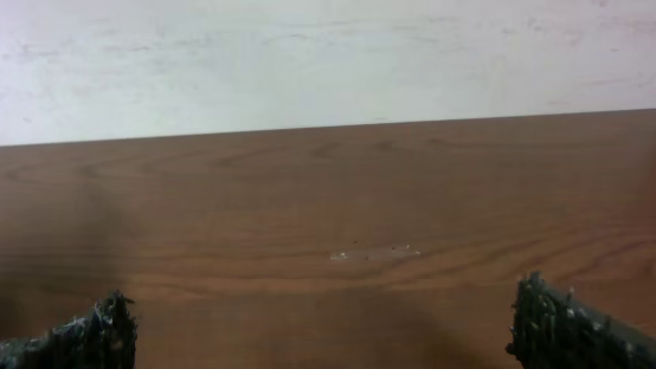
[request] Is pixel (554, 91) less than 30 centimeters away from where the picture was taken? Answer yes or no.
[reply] No.
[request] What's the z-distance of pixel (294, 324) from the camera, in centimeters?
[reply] 29.2
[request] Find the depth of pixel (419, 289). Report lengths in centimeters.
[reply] 31.8
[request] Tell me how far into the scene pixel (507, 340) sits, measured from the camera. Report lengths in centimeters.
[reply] 27.5
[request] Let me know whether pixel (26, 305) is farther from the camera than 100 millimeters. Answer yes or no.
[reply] Yes.
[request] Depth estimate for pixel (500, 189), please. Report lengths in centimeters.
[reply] 43.9
